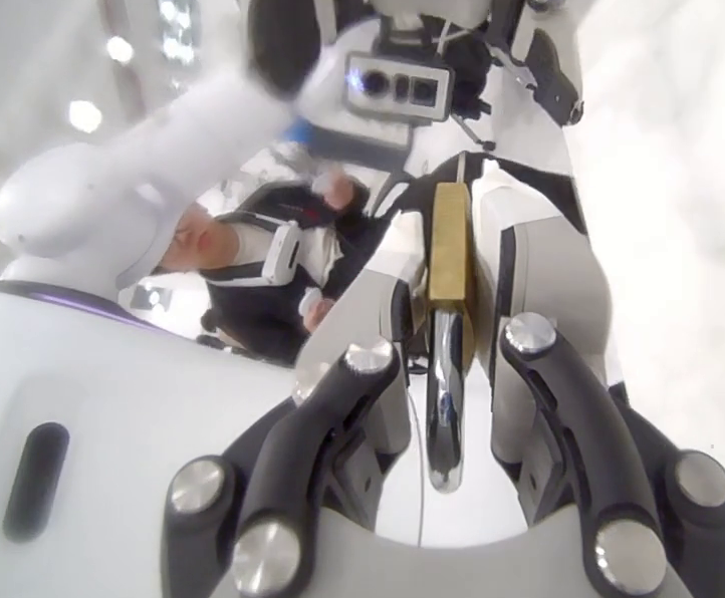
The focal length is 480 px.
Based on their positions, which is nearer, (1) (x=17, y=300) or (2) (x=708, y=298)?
(2) (x=708, y=298)

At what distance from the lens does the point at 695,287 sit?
302 millimetres

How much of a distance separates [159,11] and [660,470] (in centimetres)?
601.8

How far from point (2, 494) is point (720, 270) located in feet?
1.531

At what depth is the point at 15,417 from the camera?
1.139ft

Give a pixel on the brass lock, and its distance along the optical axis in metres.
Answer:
(449, 265), 0.100 metres

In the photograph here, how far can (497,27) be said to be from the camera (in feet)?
0.619

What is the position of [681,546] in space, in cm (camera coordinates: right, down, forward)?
(4.3, 3.5, 6.2)

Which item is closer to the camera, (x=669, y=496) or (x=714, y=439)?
(x=669, y=496)

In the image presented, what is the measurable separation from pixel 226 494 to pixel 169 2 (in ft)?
19.567

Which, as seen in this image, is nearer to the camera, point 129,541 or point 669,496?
point 669,496

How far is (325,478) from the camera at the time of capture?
0.073 m

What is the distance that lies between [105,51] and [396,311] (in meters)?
5.609

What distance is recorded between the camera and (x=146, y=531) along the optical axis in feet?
1.181

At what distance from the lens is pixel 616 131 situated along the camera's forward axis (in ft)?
1.308

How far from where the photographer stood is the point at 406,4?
0.202 meters

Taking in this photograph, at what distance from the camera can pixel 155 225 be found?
0.539 meters

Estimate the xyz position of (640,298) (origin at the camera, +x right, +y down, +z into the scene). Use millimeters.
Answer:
(222, 3, 360)
